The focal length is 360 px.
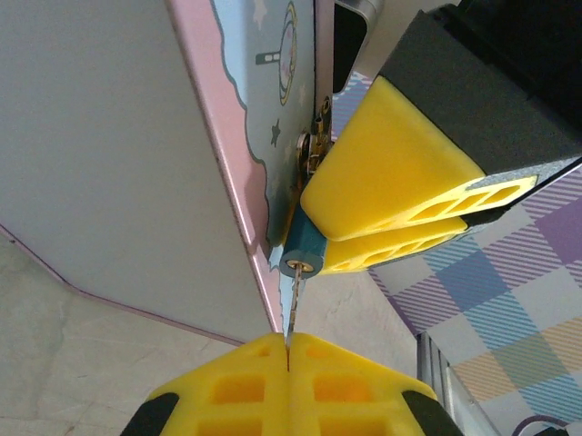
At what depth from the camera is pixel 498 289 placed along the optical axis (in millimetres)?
608

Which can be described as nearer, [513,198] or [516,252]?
[513,198]

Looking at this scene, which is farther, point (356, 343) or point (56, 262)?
point (356, 343)

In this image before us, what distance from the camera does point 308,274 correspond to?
95 mm

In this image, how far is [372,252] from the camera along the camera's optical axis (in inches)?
4.01

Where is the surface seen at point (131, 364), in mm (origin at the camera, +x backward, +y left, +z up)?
(-201, 87, -82)

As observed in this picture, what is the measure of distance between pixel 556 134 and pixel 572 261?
0.614m

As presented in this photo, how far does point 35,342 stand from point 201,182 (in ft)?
0.505

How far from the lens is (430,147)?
0.266 ft

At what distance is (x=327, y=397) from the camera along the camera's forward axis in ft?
0.236

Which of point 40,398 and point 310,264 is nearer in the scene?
point 310,264

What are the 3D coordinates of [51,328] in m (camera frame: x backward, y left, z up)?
(-0.179, 0.119, -0.055)

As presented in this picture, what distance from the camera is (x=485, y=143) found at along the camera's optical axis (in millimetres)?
83

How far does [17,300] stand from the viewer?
17.4cm

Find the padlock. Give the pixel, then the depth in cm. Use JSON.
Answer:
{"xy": [301, 252], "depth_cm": 9.0}

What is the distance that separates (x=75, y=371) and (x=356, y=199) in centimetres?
17.3

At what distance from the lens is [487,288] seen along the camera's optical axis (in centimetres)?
61.4

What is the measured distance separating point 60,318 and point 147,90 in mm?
171

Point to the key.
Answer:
(293, 309)
